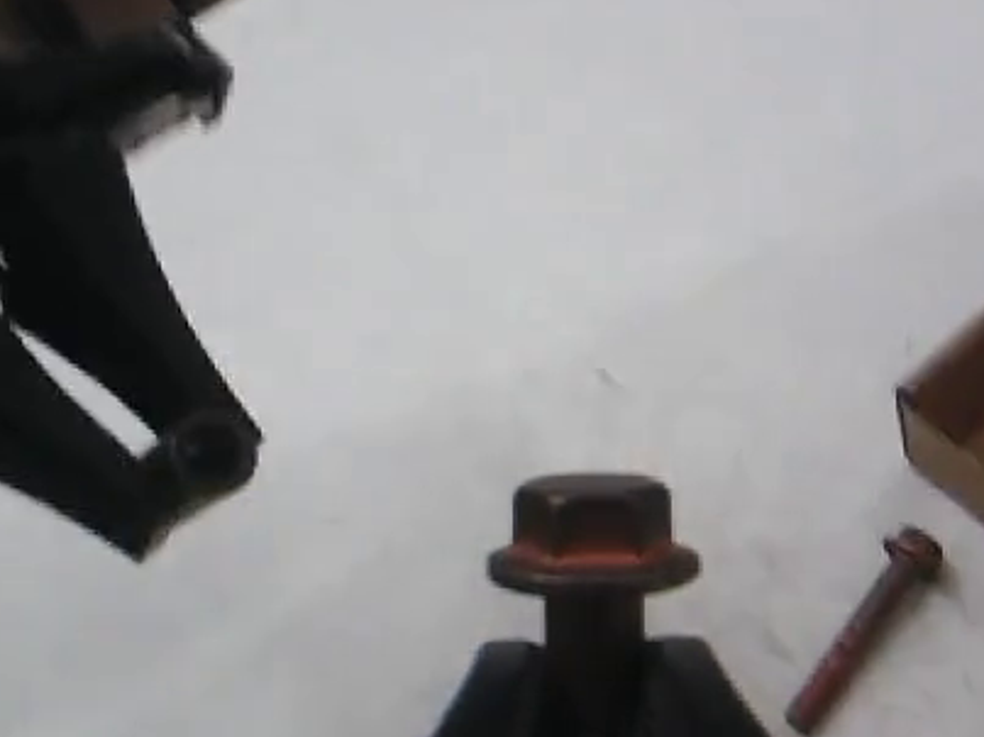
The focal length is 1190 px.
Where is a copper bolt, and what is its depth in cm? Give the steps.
Position in the image: (914, 555)
Edges: (787, 717), (927, 535)
Size in the image = √((927 − 787)² + (717 − 535)²) = 230 px
Physical size ≈ 7.3 cm
Distance = focal length × physical size / size in the image = 1190 × 7.3 / 230 = 37.8 cm
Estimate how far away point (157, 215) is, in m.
0.626
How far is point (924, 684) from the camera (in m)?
0.373
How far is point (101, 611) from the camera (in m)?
0.480
